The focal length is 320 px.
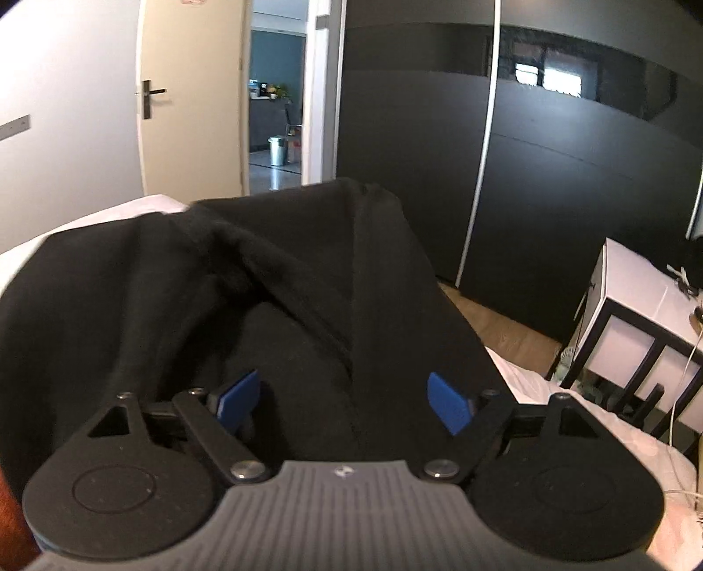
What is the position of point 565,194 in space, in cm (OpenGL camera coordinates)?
(81.5, 37.6, -98.3)

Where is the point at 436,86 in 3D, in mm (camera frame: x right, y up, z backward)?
(385, 882, -1150)

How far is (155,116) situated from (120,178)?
443 millimetres

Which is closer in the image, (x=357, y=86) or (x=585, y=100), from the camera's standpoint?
(x=585, y=100)

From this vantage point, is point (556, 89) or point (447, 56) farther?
point (447, 56)

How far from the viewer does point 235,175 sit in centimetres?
218.6

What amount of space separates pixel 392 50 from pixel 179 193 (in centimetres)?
155.1

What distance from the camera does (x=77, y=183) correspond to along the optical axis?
1399 mm

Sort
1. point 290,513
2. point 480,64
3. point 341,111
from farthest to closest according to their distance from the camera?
1. point 341,111
2. point 480,64
3. point 290,513

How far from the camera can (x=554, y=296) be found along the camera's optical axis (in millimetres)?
1154

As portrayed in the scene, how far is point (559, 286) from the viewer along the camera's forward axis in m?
1.125

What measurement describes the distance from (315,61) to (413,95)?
0.588m

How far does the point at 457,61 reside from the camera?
3.393 ft

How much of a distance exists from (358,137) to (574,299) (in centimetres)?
125.4

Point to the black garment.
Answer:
[281, 308]

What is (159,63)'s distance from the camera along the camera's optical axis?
4.526 feet

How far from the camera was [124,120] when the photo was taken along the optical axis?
145.4cm

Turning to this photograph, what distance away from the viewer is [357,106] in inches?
57.20
